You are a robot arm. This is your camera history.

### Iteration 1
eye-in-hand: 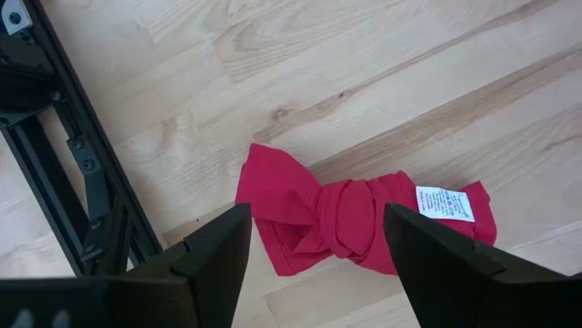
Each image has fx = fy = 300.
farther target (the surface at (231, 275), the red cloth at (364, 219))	red cloth at (364, 219)
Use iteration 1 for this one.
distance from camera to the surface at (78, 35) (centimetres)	27
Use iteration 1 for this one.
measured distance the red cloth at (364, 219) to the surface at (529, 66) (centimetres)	19

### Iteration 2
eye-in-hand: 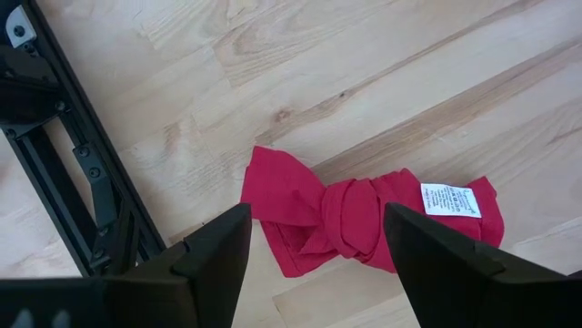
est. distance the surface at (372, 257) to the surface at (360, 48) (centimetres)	17
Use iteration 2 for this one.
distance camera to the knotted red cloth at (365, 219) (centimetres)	22
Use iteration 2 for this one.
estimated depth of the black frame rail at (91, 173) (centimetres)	25
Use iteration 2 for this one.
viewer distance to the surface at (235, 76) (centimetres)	26
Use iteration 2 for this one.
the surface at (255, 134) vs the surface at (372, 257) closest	surface at (372, 257)
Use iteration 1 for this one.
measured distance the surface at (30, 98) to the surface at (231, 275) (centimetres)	26
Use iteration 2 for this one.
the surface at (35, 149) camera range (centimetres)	27
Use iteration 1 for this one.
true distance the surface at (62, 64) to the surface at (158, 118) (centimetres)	8
